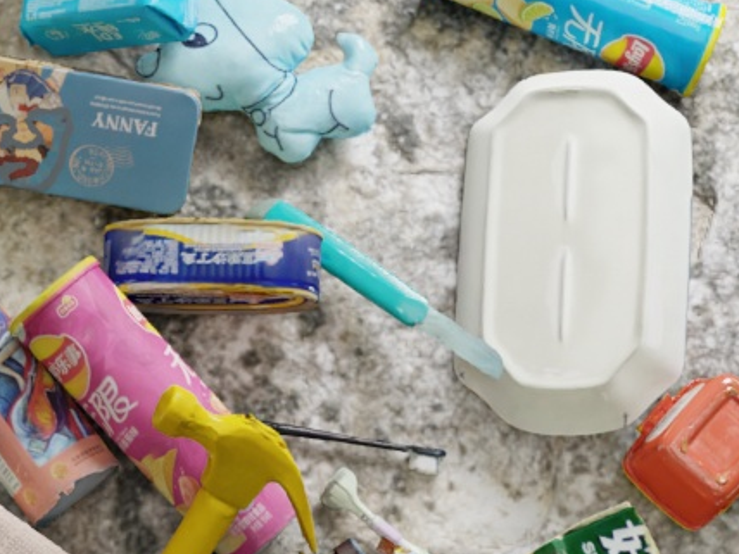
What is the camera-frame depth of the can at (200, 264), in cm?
105.9
